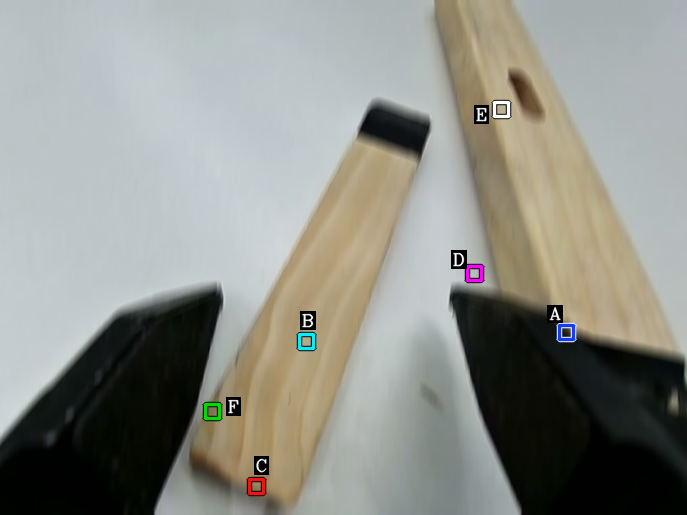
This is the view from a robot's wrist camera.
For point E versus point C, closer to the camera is point C.
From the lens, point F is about 0.085m away.
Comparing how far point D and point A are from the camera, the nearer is point A.
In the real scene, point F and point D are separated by 0.103m, point to point.
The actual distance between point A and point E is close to 0.107m.
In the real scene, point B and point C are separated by 0.037m, point to point.
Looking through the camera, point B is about 0.096m away.
